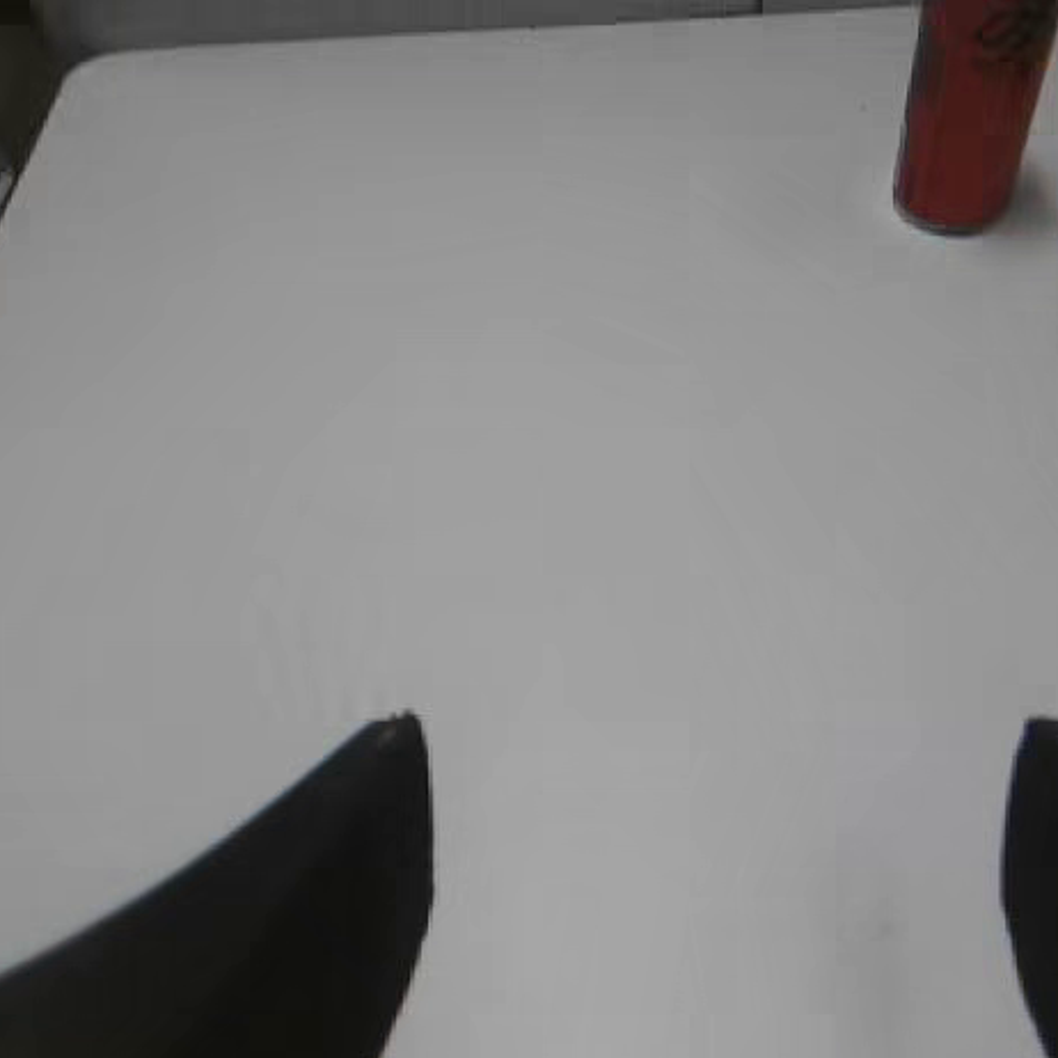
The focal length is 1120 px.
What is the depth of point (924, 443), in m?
0.455
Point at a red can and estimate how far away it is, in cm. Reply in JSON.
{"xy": [988, 40], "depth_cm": 45.2}
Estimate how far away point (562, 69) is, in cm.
61.8
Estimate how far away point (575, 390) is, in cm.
47.4
